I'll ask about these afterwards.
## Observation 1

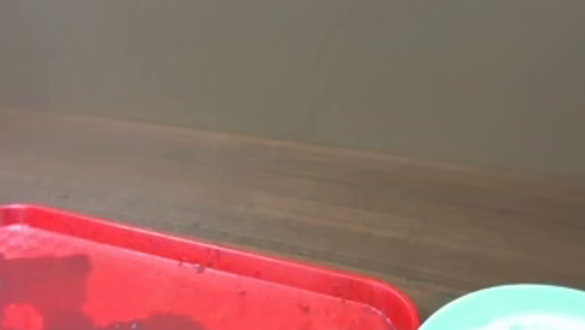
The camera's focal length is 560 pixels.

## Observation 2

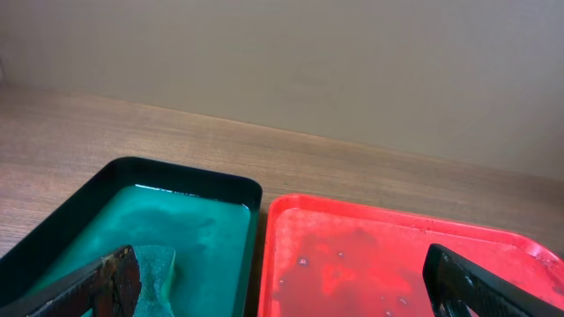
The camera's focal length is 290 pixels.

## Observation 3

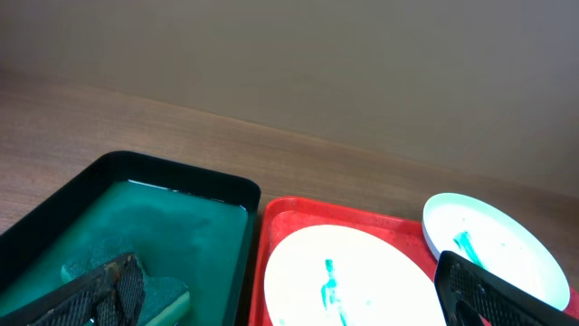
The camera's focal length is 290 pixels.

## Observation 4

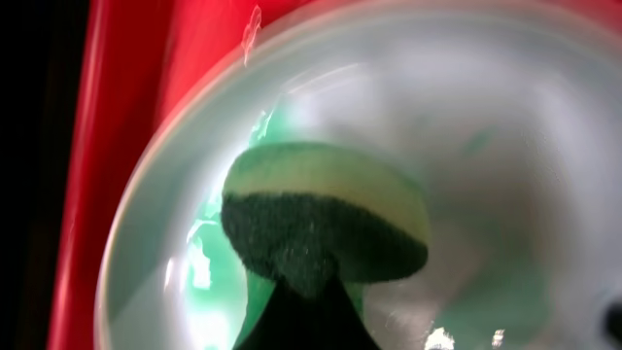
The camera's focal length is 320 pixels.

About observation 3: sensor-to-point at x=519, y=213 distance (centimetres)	57
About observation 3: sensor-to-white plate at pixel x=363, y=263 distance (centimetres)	34
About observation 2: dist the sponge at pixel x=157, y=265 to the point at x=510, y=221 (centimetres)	55
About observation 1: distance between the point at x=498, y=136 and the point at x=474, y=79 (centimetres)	7
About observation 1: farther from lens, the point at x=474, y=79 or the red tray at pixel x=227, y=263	point at x=474, y=79
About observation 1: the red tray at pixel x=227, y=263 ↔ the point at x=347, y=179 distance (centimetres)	19
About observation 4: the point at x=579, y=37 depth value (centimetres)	10
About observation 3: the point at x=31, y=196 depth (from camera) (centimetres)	31
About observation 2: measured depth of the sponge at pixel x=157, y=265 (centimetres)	26
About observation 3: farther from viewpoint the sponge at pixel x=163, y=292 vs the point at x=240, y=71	point at x=240, y=71
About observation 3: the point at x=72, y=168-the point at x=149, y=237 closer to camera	point at x=149, y=237
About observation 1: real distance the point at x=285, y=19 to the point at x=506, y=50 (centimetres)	24
